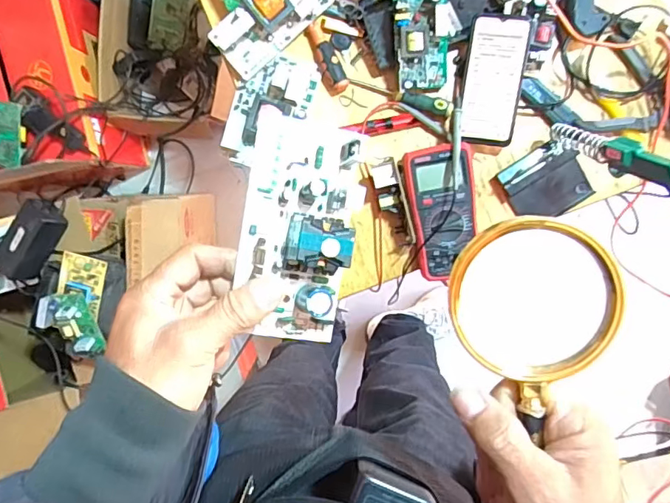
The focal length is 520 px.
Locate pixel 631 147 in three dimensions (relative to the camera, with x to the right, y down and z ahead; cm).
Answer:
(33.1, -11.6, 57.4)

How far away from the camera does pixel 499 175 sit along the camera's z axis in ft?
2.325

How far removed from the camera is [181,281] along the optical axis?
1.069 ft

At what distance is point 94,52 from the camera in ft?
3.587

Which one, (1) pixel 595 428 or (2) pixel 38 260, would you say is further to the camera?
(2) pixel 38 260

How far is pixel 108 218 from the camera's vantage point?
1004mm

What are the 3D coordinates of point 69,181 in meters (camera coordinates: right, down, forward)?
(-0.653, -0.172, 1.279)

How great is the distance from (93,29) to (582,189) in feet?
3.364

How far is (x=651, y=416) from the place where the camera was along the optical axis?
127.1 cm

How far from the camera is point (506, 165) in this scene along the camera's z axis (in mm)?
717

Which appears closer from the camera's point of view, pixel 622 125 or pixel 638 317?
pixel 622 125

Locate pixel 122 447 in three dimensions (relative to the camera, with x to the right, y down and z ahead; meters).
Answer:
(-0.110, 0.102, 0.270)

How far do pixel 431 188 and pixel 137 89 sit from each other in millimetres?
846

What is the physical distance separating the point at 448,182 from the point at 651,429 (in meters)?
1.038

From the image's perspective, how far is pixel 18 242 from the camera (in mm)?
969

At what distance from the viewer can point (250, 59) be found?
709mm

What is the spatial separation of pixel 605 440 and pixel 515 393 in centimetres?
4.9

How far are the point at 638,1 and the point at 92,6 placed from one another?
102.8cm

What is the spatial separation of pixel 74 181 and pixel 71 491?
1.173 metres

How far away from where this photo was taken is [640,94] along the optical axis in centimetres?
68.9

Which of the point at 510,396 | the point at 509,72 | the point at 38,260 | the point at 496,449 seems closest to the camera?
the point at 496,449

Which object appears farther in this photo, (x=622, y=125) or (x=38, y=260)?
(x=38, y=260)

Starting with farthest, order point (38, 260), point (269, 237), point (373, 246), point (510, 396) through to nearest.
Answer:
1. point (38, 260)
2. point (373, 246)
3. point (269, 237)
4. point (510, 396)
